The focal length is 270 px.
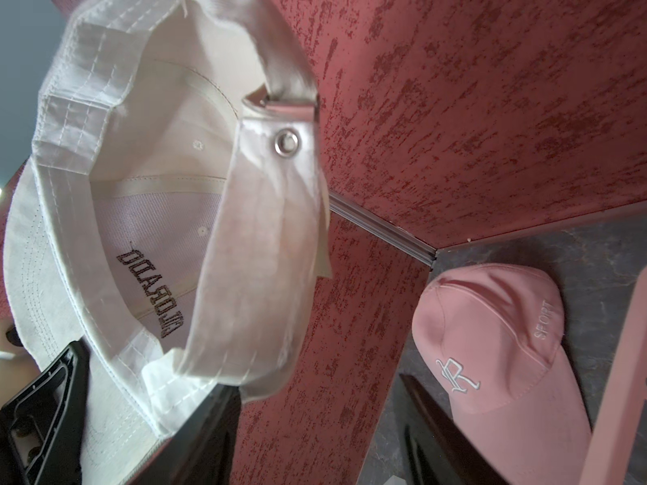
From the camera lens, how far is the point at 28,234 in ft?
0.67

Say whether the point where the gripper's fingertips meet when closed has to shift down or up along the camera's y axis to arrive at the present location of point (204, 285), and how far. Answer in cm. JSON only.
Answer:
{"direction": "up", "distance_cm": 3.7}

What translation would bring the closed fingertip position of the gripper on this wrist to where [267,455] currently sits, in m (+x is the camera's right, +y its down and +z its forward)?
(-0.119, 0.383, 0.501)

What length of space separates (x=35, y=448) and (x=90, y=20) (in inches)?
9.76

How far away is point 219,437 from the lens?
8.0 cm

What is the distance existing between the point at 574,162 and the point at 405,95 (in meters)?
0.21

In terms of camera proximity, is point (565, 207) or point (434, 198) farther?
point (434, 198)

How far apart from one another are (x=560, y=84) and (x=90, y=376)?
0.44 metres

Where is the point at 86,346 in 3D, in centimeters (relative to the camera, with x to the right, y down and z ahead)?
(-15.9, 6.5, 17.7)

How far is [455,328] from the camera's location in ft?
1.15

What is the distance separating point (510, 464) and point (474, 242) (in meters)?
0.37

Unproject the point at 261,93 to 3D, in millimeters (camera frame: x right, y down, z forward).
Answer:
(-21, -46, 88)

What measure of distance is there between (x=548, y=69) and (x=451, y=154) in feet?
0.49

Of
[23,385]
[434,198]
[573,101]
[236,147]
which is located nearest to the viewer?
[236,147]

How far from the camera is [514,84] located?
0.28 meters

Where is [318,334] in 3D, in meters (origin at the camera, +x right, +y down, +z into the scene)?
(-0.013, 0.205, 0.657)

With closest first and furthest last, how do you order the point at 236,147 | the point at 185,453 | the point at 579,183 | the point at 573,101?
the point at 185,453
the point at 236,147
the point at 573,101
the point at 579,183

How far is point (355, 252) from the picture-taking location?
2.314 ft

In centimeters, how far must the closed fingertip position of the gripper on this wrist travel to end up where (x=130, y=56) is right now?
18.7

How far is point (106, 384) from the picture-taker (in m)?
0.17

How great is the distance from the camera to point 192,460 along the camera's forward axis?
66mm

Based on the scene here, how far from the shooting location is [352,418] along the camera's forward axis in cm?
64.4

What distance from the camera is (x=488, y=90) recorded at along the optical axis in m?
0.29

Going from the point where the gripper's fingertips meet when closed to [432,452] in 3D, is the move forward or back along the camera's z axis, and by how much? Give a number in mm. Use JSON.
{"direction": "back", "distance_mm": 20}

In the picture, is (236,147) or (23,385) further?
(23,385)

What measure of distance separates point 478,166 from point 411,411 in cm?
39.4

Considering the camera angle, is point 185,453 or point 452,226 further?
point 452,226
